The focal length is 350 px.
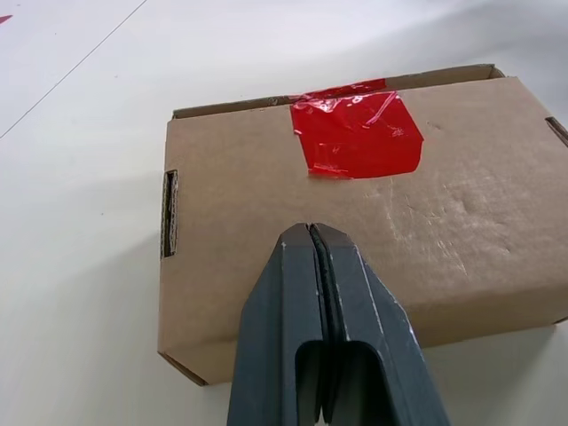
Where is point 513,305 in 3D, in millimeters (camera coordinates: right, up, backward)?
(62, -25, -95)

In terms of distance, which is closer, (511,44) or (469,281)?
(469,281)

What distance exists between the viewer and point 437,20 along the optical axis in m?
0.269

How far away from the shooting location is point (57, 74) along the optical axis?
0.872ft

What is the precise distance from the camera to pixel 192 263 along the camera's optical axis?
9.8 centimetres

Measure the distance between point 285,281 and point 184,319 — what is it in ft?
0.120

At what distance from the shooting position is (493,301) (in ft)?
0.292

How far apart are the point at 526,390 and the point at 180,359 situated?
110 millimetres

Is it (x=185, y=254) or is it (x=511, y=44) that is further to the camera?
(x=511, y=44)

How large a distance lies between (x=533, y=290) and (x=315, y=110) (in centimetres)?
8.9

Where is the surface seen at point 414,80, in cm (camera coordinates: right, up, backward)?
(5.5, 5.6, -14.6)

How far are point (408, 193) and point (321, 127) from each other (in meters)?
0.040

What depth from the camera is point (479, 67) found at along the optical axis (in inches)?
5.83

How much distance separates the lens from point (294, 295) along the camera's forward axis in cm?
6.3

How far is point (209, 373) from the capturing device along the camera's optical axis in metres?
0.107

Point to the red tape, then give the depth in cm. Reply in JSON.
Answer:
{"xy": [358, 133], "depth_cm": 12.3}

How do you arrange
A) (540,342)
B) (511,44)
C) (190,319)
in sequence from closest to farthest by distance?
1. (190,319)
2. (540,342)
3. (511,44)

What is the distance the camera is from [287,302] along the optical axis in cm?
6.2
